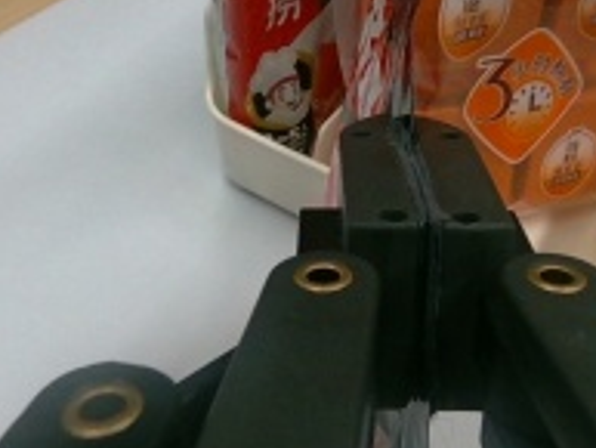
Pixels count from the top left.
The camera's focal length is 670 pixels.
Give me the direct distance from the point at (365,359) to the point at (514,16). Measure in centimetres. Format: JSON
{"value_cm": 21.9}
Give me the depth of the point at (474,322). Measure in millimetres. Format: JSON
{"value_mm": 88}
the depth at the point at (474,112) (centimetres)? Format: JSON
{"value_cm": 26.9}
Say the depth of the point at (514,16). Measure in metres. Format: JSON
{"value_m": 0.249}
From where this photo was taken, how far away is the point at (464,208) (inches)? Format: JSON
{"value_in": 3.6}
